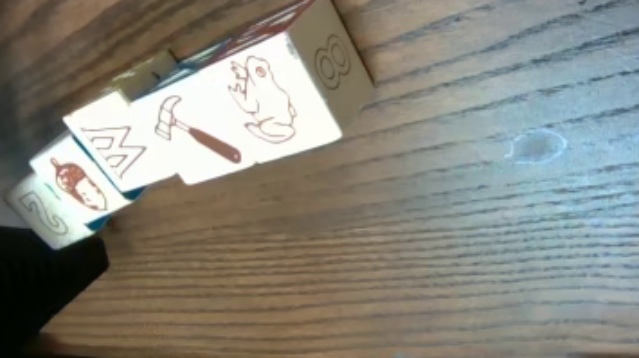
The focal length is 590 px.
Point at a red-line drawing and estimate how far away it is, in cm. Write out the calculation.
Location: (260, 96)
Edges: (245, 62), (280, 141)
Size in pixels = √((280 − 245)² + (141 − 62)²) = 86 px
True size ≈ 2.2 cm
Depth = focal length × true size ÷ size in pixels = 590 × 2.2 ÷ 86 = 15.1 cm
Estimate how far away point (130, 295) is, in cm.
30.1
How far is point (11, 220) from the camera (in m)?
0.295
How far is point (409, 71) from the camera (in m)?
0.163
